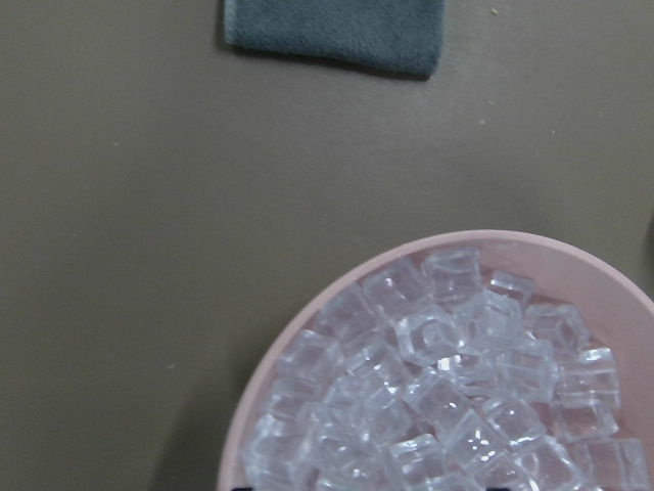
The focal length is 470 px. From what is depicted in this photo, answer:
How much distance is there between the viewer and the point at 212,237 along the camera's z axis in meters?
0.26

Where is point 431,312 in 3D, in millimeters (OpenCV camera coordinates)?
(47, 31, 215)

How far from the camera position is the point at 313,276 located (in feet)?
0.89

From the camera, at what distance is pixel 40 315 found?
0.824 ft

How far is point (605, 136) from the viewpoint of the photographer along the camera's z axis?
0.30 metres

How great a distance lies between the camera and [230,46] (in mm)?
266

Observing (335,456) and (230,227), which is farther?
(230,227)

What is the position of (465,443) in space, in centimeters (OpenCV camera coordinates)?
(6.7, 9.7, 22.9)

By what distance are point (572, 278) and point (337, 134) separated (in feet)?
0.48

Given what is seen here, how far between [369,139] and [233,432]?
17.8 centimetres

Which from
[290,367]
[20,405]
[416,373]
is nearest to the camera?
[290,367]

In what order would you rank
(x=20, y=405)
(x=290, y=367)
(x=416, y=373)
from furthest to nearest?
1. (x=20, y=405)
2. (x=416, y=373)
3. (x=290, y=367)

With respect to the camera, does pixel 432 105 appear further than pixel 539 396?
Yes

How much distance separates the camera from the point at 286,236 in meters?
0.27

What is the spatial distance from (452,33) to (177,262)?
0.692ft

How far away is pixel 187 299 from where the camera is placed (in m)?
0.26

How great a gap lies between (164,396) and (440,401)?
14.8 cm

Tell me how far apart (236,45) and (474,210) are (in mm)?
168

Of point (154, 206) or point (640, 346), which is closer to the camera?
point (640, 346)

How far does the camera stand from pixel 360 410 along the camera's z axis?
0.21 meters

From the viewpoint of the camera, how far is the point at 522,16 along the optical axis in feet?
0.96

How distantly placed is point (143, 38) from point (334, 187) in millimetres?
133

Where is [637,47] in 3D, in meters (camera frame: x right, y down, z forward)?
(0.199, -0.126, 0.303)
